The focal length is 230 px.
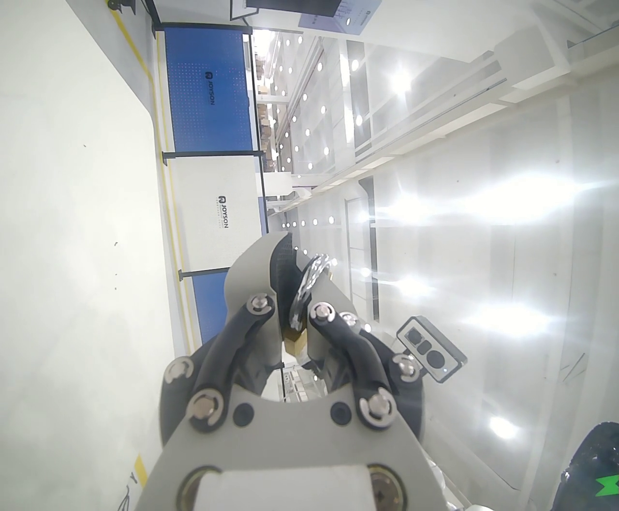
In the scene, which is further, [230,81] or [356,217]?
[356,217]

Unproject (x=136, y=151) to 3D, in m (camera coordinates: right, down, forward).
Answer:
(-0.304, -0.193, 0.414)

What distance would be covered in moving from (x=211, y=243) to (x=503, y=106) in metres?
4.01

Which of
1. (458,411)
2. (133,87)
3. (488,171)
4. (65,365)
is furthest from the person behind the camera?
(458,411)

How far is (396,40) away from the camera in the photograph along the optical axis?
2.76 metres

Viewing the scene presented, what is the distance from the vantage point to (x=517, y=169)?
8.487 feet

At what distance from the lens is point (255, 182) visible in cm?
290.2

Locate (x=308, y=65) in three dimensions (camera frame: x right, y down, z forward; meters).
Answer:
(0.230, -5.230, 6.170)

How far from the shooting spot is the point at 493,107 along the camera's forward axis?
105.60 inches

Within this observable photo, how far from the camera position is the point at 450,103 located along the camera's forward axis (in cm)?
317.6

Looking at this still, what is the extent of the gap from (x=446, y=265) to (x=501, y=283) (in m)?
0.80

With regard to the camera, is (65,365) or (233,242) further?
(233,242)

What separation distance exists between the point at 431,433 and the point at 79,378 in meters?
5.76

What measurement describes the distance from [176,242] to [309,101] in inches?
239.42

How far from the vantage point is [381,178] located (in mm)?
4815

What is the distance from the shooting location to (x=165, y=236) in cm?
265.2

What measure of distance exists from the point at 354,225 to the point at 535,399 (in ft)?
14.61

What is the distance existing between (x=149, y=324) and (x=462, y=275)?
13.034ft

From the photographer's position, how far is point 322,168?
6897 mm

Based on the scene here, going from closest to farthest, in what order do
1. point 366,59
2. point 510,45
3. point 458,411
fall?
1. point 510,45
2. point 458,411
3. point 366,59

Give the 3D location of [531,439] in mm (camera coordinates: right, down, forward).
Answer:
(3044, 2428, 2680)

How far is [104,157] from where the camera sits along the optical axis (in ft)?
1.00

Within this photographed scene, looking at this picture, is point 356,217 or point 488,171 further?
point 356,217
